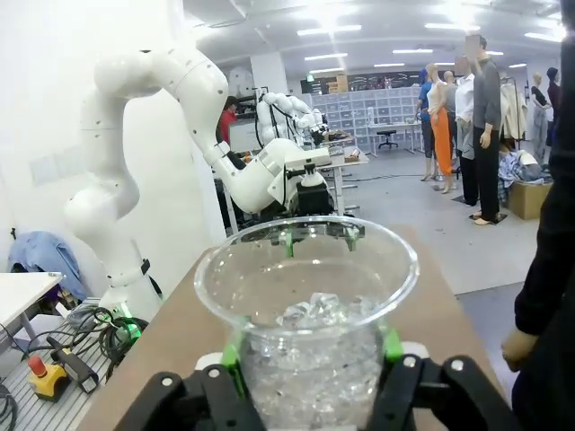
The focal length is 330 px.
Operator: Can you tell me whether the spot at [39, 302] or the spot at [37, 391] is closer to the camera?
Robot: spot at [37, 391]
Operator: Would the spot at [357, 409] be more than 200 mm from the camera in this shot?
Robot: no
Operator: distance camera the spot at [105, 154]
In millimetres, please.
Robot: 636
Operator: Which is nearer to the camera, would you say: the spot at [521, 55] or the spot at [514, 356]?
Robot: spot at [514, 356]
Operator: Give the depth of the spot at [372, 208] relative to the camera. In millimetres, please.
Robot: 3482
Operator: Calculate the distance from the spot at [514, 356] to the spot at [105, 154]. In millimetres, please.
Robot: 923
